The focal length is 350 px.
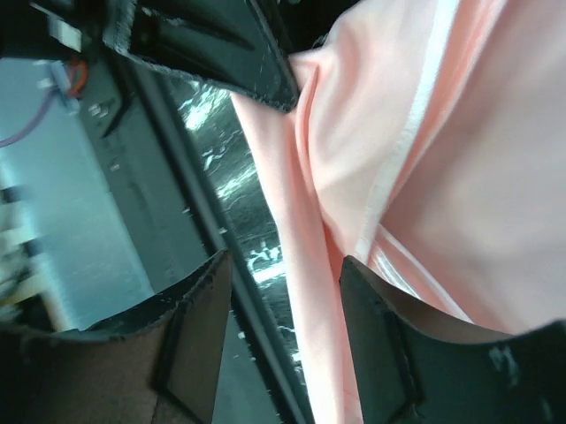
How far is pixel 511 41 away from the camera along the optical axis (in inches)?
4.86

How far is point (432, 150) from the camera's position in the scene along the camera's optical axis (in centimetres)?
15.2

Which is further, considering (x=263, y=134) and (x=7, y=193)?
(x=7, y=193)

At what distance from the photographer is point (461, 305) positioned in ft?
0.527

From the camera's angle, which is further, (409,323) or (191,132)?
(191,132)

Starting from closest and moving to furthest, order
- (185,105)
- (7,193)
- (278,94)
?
(278,94) < (185,105) < (7,193)

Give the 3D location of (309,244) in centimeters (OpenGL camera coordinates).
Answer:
(1.2, -1.5, -18.0)

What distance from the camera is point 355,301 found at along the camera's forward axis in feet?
0.384

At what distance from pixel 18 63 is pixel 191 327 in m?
0.544

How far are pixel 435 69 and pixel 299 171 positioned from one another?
0.250 ft

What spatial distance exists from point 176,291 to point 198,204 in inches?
7.38

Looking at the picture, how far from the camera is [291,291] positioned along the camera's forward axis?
188 millimetres

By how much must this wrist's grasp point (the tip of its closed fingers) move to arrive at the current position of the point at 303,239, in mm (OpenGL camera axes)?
(11, 7, -30)

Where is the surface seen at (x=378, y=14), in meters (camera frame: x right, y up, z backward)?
(0.038, 0.085, -0.144)

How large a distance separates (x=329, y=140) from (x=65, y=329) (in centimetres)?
72.8

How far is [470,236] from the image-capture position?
0.150m

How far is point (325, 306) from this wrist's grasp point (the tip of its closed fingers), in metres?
0.050

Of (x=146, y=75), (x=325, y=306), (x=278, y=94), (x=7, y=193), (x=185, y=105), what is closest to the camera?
(x=278, y=94)

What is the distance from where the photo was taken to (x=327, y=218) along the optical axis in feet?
0.572

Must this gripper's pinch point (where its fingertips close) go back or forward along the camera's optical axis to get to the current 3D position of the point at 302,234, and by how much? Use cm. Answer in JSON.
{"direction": "forward", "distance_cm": 2.9}

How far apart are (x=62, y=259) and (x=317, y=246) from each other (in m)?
0.543

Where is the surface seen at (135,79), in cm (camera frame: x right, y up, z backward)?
(-12.7, 11.4, -28.9)

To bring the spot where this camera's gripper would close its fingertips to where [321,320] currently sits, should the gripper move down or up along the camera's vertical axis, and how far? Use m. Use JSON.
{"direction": "down", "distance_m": 0.036}

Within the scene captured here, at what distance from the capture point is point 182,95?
0.254m

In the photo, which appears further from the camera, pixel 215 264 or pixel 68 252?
pixel 68 252

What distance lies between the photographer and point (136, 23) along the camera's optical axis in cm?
13.5

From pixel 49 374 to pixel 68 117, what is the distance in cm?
43.4
